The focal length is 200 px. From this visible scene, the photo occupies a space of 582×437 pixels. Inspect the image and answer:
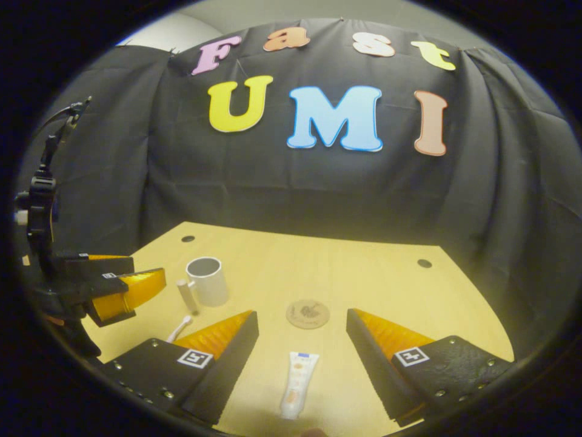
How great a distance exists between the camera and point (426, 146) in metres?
0.592

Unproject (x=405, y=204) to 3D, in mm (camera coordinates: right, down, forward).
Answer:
(464, -66, 693)

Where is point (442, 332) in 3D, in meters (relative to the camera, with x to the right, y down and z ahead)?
(0.307, 0.265, 0.240)

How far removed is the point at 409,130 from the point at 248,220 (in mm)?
809

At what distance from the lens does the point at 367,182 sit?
2.304 feet

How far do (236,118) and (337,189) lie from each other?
0.564 m

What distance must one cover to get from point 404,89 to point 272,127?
0.594 m

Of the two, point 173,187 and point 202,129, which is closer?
point 202,129

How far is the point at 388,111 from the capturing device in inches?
23.11

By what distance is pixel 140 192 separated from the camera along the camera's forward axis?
2.687 feet

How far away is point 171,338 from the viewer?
0.791 ft

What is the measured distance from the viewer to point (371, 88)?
56.5 centimetres

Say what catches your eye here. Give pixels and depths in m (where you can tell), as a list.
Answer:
- white toothpaste tube (298, 385)
- cup (207, 280): 0.324 m
- coaster (308, 314): 0.355 m

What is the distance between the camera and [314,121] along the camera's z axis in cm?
67.1

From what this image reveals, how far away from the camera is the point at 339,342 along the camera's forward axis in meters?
0.278

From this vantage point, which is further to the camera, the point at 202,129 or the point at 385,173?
the point at 202,129

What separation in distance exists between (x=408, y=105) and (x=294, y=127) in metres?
0.486

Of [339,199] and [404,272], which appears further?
[339,199]
